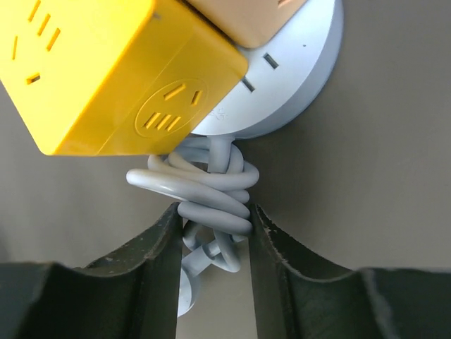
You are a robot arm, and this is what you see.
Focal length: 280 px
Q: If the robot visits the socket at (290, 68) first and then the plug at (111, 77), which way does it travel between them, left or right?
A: left
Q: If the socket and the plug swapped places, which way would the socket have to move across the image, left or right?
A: left
